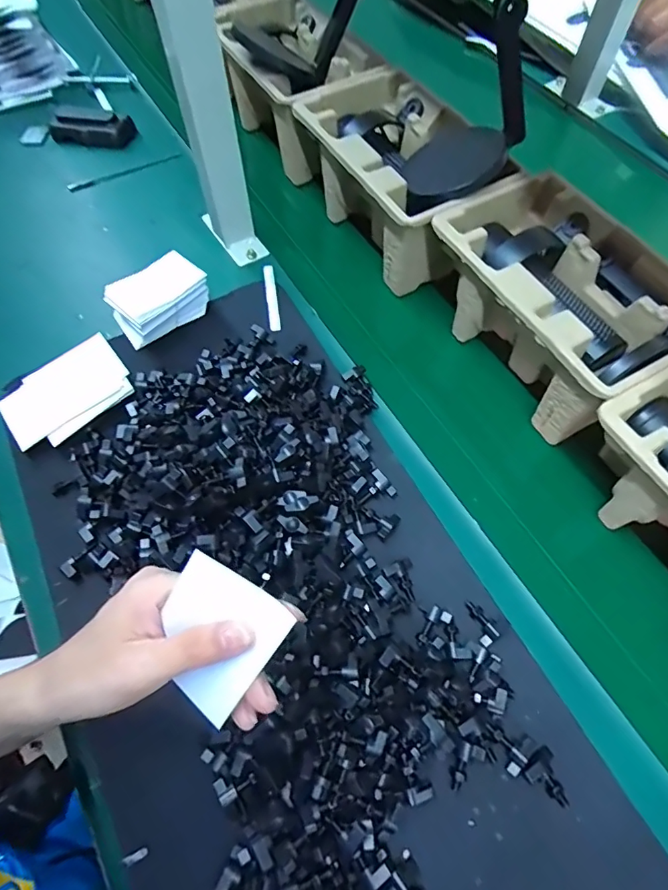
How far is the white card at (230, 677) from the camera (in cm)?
24.1
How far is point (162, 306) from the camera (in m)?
0.468
